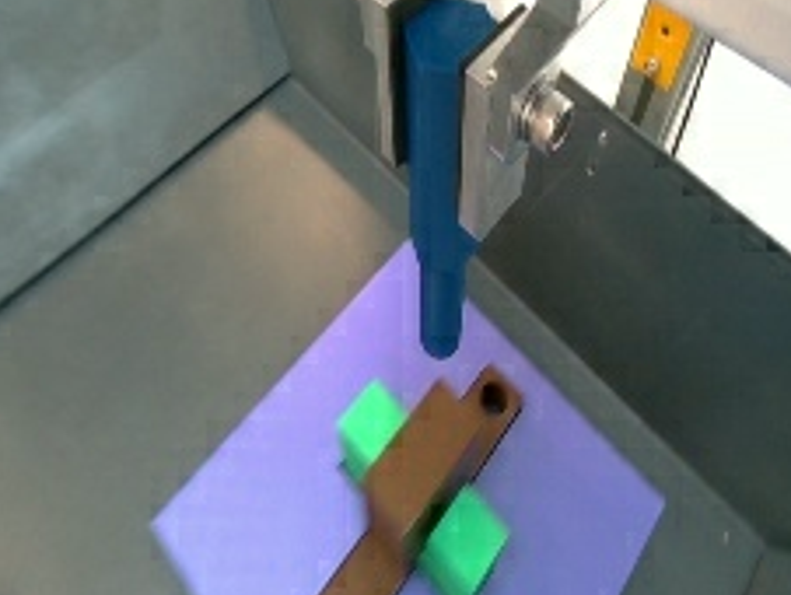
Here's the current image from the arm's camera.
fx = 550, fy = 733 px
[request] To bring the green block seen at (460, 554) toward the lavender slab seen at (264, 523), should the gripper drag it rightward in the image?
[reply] No.
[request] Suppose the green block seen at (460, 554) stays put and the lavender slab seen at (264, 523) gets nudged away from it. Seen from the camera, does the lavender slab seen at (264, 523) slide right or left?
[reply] Left.
